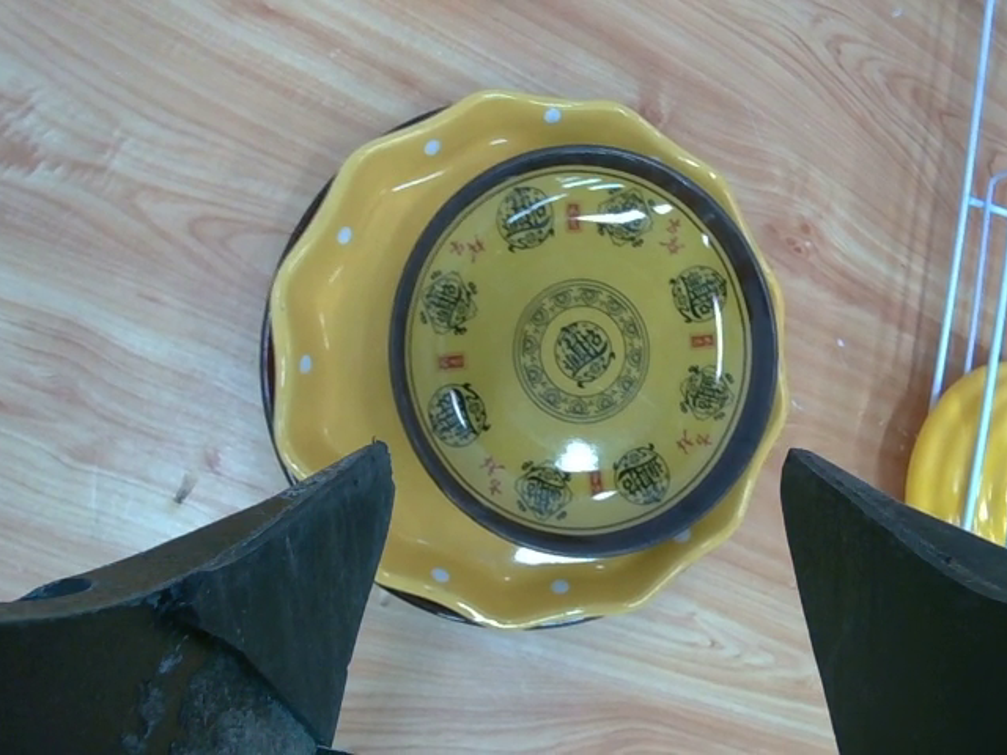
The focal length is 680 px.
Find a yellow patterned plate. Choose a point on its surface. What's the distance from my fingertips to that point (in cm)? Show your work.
Where the fingertips would meet: pixel (586, 464), depth: about 14.9 cm
Yellow patterned plate: pixel (527, 318), depth: about 25.4 cm
Ahead = object depth - fingertip depth = 25.4 - 14.9 = 10.5 cm
Right of the fingertips: about -2.3 cm
Down from the fingertips: about -4.2 cm
Distance = sqrt(ahead^2 + right^2 + down^2) = sqrt(10.5^2 + (-2.3)^2 + (-4.2)^2) = 11.5 cm
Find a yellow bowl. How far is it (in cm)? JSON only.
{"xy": [944, 447], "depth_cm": 30.4}
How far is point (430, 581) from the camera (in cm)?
23.5
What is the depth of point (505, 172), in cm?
24.0
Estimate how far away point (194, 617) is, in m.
0.074
